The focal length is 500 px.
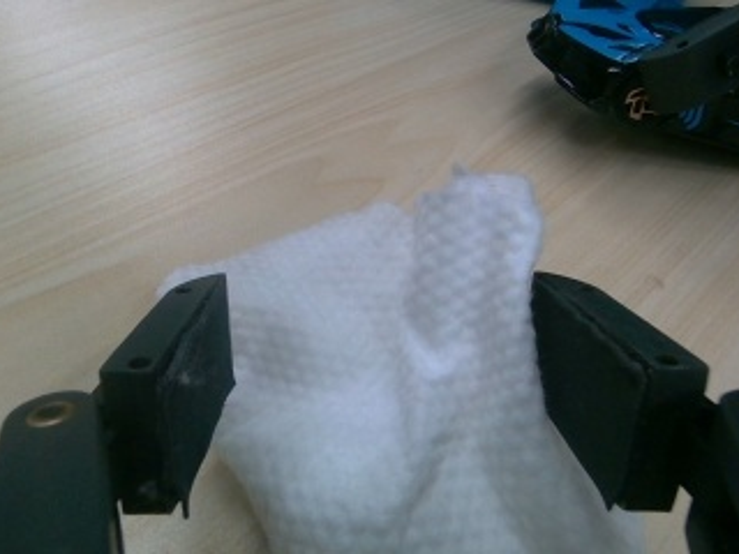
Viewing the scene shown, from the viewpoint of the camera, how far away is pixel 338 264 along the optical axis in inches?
4.73

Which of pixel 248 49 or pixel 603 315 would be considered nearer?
pixel 603 315

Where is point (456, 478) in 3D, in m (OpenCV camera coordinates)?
(0.014, 0.033, 0.082)

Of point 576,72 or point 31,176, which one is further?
point 576,72

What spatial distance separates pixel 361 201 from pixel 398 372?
8.8 cm

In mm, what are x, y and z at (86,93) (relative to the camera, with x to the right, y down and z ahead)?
(-113, -73, 190)

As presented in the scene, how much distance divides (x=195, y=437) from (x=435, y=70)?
0.205m

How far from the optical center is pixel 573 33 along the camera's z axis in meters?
0.189

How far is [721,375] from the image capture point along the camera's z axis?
147mm

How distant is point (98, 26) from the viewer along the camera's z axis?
0.730ft

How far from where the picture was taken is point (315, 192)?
0.562ft

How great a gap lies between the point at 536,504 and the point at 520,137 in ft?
0.523

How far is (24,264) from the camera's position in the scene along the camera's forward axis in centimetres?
13.8

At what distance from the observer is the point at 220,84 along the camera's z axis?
20.5 cm

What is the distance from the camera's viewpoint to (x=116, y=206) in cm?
15.6

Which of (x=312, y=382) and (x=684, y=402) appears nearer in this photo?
(x=684, y=402)

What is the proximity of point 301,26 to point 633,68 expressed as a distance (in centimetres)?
14.9
